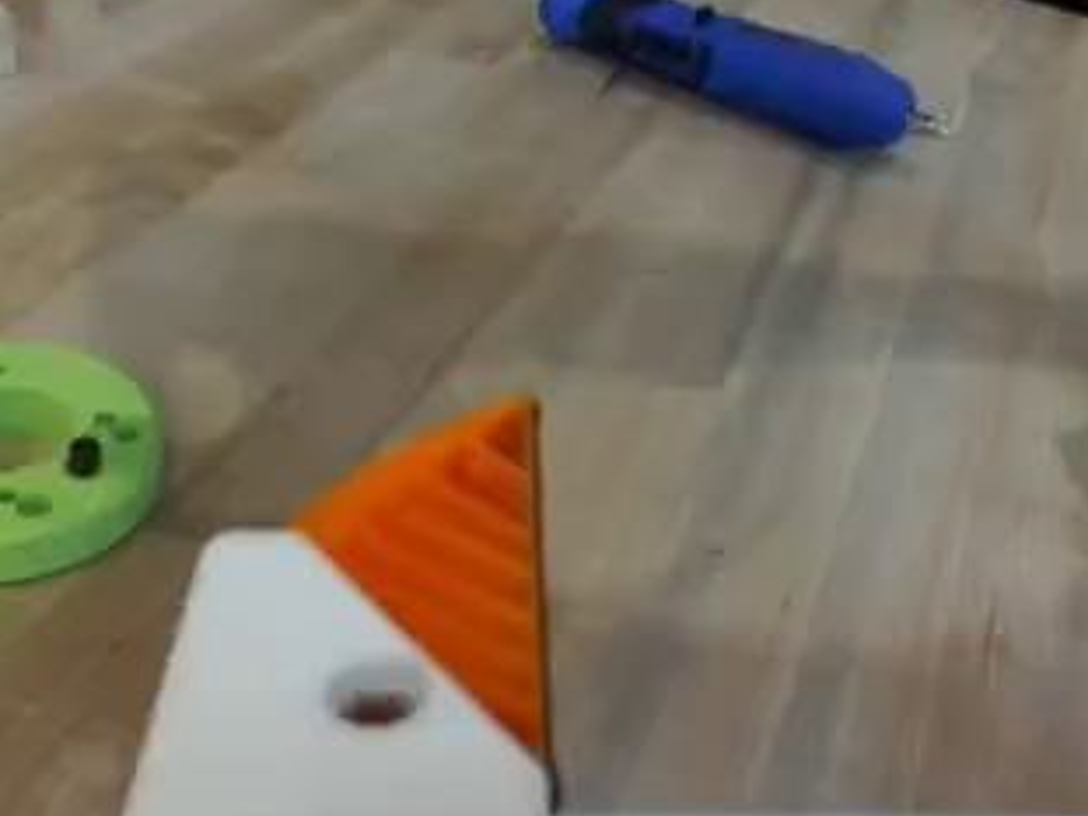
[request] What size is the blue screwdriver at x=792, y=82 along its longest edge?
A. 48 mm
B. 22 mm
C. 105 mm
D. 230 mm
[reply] D. 230 mm
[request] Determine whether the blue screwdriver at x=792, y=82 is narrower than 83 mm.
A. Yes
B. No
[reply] A. Yes
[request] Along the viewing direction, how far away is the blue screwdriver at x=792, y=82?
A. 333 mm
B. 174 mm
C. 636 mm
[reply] C. 636 mm
